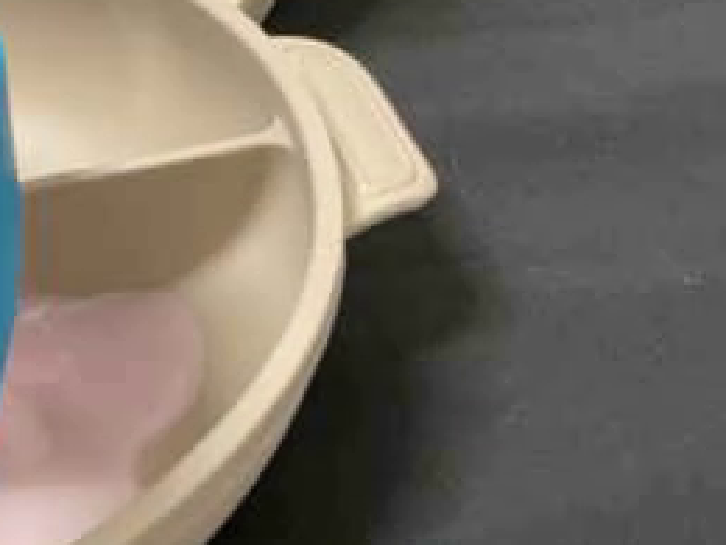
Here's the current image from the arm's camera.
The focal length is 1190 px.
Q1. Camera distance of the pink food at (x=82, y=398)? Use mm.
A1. 220 mm from the camera.

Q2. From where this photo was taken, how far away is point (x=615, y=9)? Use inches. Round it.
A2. Estimated at 13 in.

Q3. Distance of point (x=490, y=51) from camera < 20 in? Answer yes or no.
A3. Yes

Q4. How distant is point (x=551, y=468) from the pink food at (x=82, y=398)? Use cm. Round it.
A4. Approximately 9 cm.

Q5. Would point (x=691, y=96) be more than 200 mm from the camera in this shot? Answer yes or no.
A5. Yes

